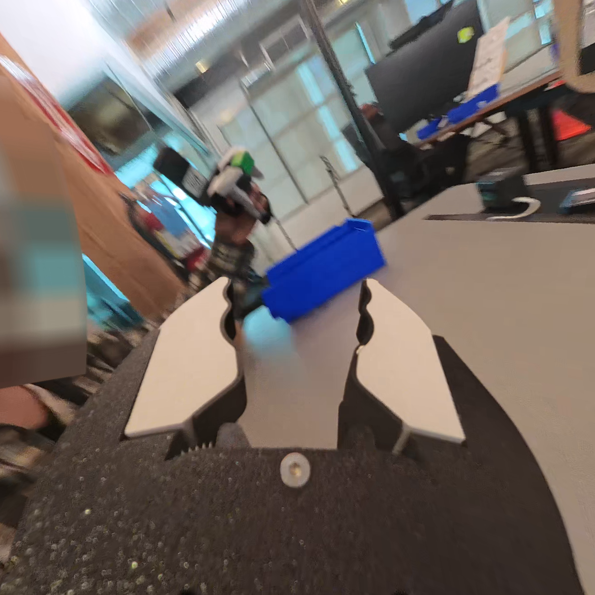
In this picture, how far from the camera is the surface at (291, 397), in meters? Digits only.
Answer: 0.362
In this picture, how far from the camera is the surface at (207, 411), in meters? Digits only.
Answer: 0.064
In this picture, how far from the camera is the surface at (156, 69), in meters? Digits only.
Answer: 2.537
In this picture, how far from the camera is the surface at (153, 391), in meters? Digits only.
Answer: 0.068
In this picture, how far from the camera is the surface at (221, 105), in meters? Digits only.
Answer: 4.335
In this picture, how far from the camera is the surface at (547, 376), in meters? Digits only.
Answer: 0.203
